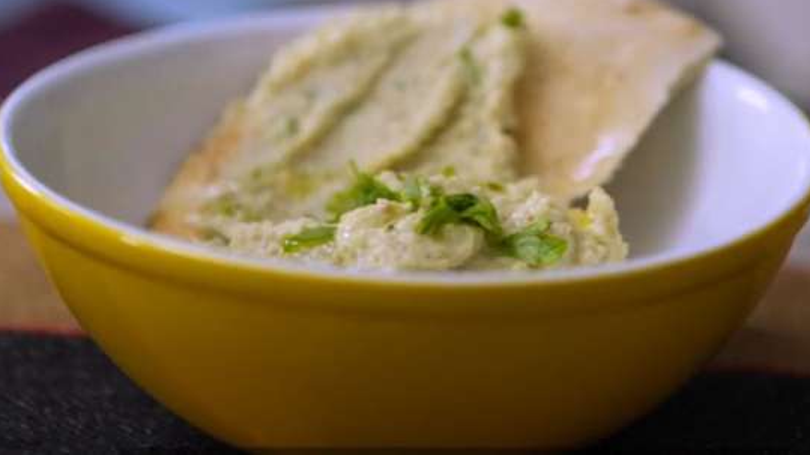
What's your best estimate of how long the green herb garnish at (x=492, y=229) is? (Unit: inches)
1.2 inches
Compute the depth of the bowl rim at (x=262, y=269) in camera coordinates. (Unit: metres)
0.357 metres
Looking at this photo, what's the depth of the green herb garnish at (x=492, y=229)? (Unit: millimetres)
396 millimetres
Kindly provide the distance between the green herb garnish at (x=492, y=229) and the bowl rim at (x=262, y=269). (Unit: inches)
2.2 inches
